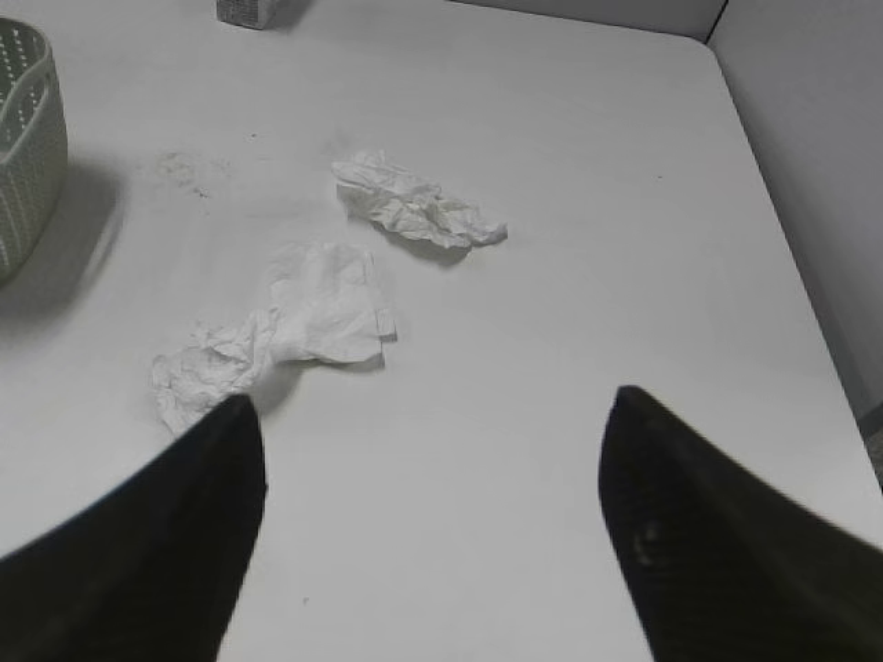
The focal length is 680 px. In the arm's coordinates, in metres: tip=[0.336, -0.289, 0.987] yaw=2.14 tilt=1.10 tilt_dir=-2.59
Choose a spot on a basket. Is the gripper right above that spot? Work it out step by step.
Basket: pixel (25, 189)
Going straight down, the gripper lands: below the picture
Offset right in the picture ≈ -0.205 m
Offset up in the picture ≈ 0.218 m
Picture right, in the arm's axes = (cos(yaw), sin(yaw)) = (cos(2.14), sin(2.14)) = (-0.539, 0.842)
Picture up, in the arm's axes = (-sin(yaw), cos(yaw)) = (-0.842, -0.539)
Move = offset right · picture right + offset up · picture up = -0.205 · (-0.539, 0.842) + 0.218 · (-0.842, -0.539) = (-0.073, -0.290) m
Target = tip + move = (0.336, -0.289) + (-0.073, -0.290) = (0.263, -0.579) m
Distance to move = √((-0.073)² + (-0.290)²) = 0.299 m
Lined up (within 0.02 m)? 0.299 ≥ 0.02, so no
